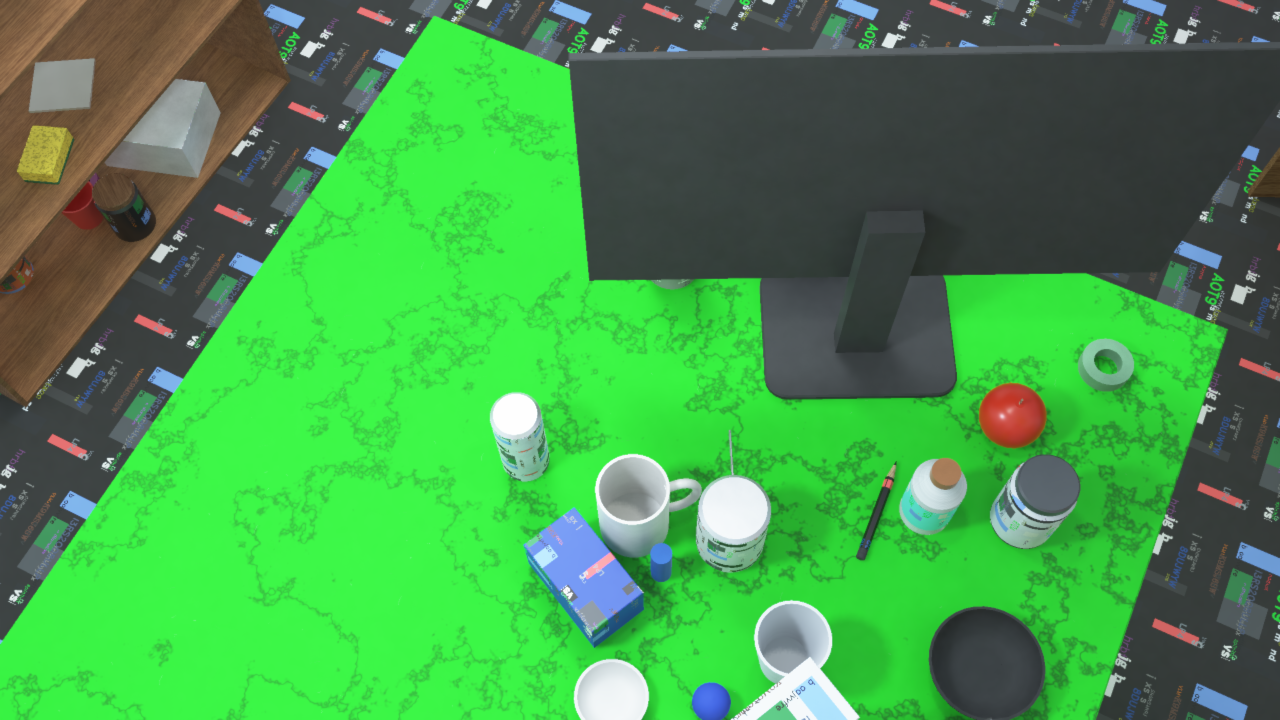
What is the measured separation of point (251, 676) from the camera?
141.4cm

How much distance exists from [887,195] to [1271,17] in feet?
6.138

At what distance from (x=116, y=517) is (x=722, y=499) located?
0.673 m

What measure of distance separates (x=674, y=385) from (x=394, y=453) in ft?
1.072

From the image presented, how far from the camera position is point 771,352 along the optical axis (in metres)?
1.556

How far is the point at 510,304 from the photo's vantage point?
5.242ft

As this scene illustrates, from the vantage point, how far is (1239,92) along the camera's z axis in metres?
1.155

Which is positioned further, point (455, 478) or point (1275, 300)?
point (1275, 300)

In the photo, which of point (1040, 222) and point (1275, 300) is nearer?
point (1040, 222)

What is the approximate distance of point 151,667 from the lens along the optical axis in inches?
55.87

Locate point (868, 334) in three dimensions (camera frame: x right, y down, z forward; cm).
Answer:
(25.6, -2.9, 151.3)

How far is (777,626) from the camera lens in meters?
1.392

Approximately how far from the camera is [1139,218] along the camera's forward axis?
52.86 inches

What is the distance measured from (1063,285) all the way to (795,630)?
0.541 m

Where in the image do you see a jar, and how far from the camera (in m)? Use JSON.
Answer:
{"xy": [1035, 501], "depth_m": 1.360}

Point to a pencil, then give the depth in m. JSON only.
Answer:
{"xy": [876, 514], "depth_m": 1.472}

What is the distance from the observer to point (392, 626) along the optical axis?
1435mm

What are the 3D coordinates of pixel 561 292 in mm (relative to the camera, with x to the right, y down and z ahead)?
(-93, -80, 1604)

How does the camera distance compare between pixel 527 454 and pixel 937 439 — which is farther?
pixel 937 439
